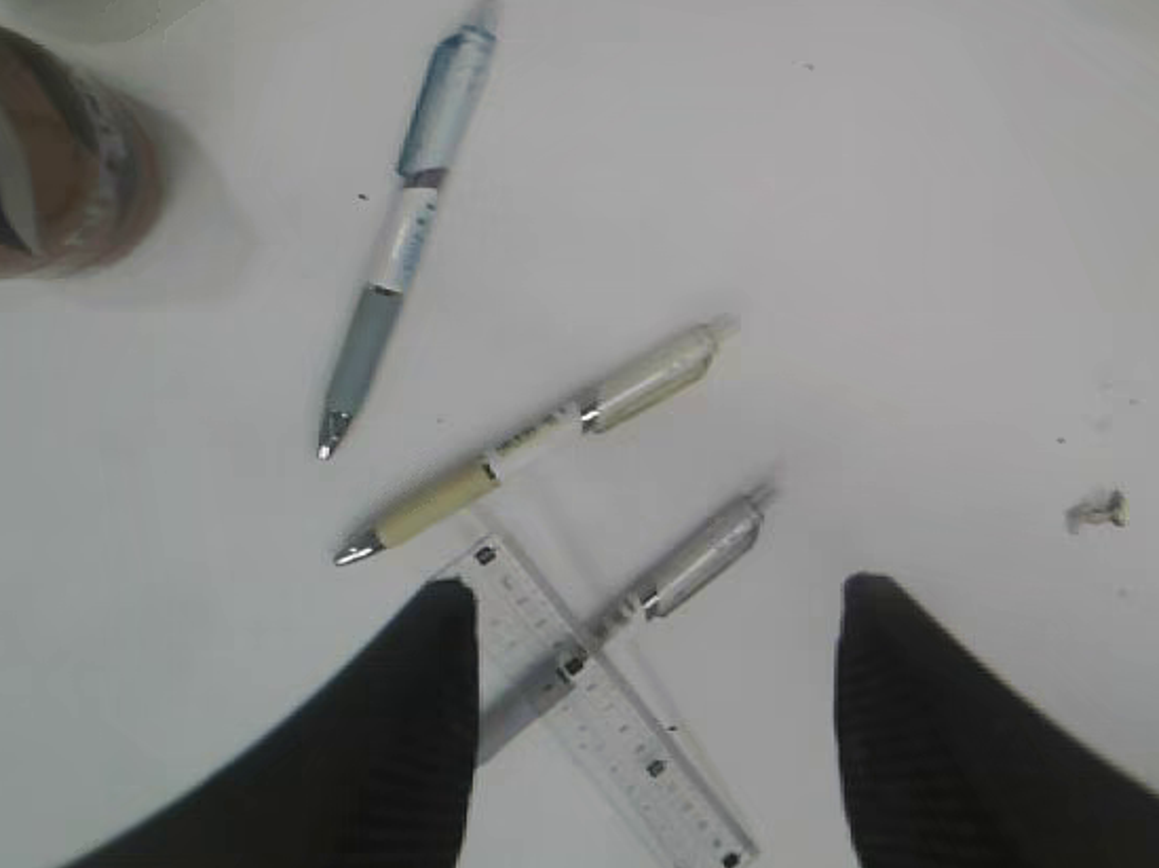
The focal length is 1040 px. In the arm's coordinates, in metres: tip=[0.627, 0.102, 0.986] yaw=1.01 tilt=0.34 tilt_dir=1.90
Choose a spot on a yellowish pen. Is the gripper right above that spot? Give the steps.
Yellowish pen: pixel (535, 436)
Going straight down, the gripper lands at: (503, 405)
Gap right in the picture ≈ 0.009 m
Gap up in the picture ≈ -0.009 m
Picture right, in the arm's axes = (cos(yaw), sin(yaw)) = (cos(1.01), sin(1.01)) = (0.532, 0.847)
Picture up, in the arm's axes = (-sin(yaw), cos(yaw)) = (-0.847, 0.532)
Move = gap right · picture right + gap up · picture up = 0.009 · (0.532, 0.847) + (-0.009) · (-0.847, 0.532) = (0.012, 0.003) m
Target = tip + move = (0.627, 0.102) + (0.012, 0.003) = (0.639, 0.105) m
Distance to move = √(0.012² + 0.003²) = 0.012 m
Lined up (within 0.02 m)? 0.012 < 0.02, so yes
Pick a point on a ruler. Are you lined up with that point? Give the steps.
Ruler: pixel (619, 729)
Going straight down, the gripper lands at: (503, 405)
Gap right in the picture ≈ 0.039 m
Gap up in the picture ≈ -0.111 m
Picture right, in the arm's axes = (cos(yaw), sin(yaw)) = (cos(1.01), sin(1.01)) = (0.532, 0.847)
Picture up, in the arm's axes = (-sin(yaw), cos(yaw)) = (-0.847, 0.532)
Move = gap right · picture right + gap up · picture up = 0.039 · (0.532, 0.847) + (-0.111) · (-0.847, 0.532) = (0.115, -0.026) m
Target = tip + move = (0.627, 0.102) + (0.115, -0.026) = (0.742, 0.076) m
Distance to move = √(0.115² + (-0.026)²) = 0.118 m
Lined up (within 0.02 m)? 0.118 ≥ 0.02, so no
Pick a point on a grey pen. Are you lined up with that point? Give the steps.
Grey pen: pixel (651, 594)
Going straight down, the gripper lands at: (503, 405)
Gap right in the picture ≈ 0.047 m
Gap up in the picture ≈ -0.062 m
Picture right, in the arm's axes = (cos(yaw), sin(yaw)) = (cos(1.01), sin(1.01)) = (0.532, 0.847)
Picture up, in the arm's axes = (-sin(yaw), cos(yaw)) = (-0.847, 0.532)
Move = gap right · picture right + gap up · picture up = 0.047 · (0.532, 0.847) + (-0.062) · (-0.847, 0.532) = (0.078, 0.007) m
Target = tip + move = (0.627, 0.102) + (0.078, 0.007) = (0.705, 0.109) m
Distance to move = √(0.078² + 0.007²) = 0.078 m
Lined up (within 0.02 m)? 0.078 ≥ 0.02, so no
